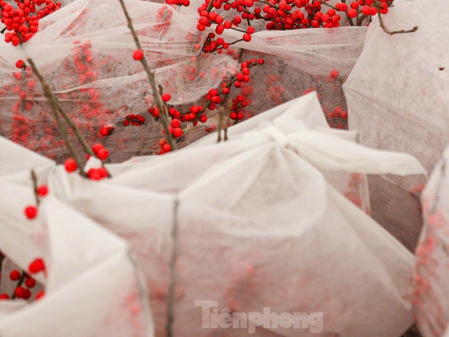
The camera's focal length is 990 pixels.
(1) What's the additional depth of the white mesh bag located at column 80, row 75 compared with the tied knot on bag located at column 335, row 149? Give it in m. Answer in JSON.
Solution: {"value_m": 0.155}
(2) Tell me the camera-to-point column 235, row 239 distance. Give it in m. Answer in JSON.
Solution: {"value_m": 0.689}
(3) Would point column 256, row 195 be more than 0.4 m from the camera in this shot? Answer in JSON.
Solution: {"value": true}
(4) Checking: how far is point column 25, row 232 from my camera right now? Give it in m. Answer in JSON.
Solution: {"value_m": 0.703}
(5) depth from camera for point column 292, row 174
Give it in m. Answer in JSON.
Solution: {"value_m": 0.729}
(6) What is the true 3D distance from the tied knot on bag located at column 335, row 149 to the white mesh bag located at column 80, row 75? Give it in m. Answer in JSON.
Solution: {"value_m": 0.271}
